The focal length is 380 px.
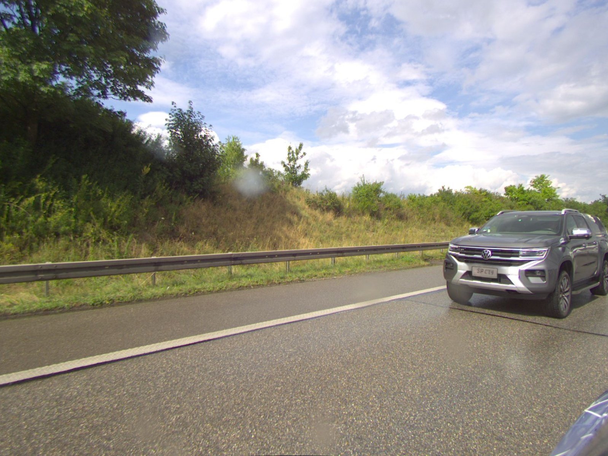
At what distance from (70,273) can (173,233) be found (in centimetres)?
588

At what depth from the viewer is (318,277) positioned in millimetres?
10619

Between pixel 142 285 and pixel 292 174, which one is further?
pixel 292 174

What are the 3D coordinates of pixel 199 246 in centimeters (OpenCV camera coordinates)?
(-347, 58, 1241)

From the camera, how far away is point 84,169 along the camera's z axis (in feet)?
40.2

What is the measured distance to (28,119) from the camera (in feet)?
38.9

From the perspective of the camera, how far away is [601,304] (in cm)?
733

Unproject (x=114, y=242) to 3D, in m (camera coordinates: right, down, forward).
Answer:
(-5.29, 0.39, 10.39)

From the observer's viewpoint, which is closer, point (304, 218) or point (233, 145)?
point (304, 218)

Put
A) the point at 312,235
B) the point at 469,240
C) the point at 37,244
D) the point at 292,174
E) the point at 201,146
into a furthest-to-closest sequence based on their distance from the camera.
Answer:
the point at 292,174 → the point at 312,235 → the point at 201,146 → the point at 37,244 → the point at 469,240

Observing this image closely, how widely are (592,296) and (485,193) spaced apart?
120ft

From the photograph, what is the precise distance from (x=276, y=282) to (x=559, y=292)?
588 centimetres

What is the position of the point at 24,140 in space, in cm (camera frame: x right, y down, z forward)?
(-903, -274, 1191)

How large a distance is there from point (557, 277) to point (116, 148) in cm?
1417

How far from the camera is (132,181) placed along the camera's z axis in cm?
1341

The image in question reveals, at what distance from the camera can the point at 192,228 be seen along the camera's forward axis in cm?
1335

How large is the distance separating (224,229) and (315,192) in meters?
11.9

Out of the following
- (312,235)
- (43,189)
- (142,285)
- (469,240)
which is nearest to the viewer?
(469,240)

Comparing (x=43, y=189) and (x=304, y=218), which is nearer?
(x=43, y=189)

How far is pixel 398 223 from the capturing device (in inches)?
1088

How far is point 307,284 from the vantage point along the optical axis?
30.3 ft

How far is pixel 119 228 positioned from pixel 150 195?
7.84 feet

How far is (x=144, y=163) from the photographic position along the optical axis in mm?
14337
